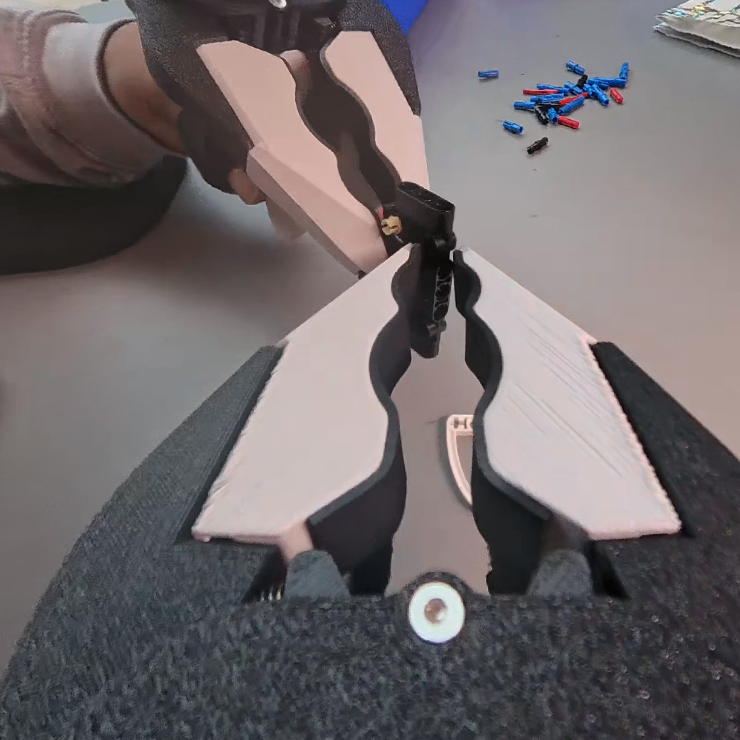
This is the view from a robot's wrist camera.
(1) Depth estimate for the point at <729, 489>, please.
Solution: 6.5 centimeters
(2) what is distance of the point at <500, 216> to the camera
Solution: 26.5 centimeters
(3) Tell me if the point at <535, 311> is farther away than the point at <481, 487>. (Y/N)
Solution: Y
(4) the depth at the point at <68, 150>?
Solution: 29.6 centimeters
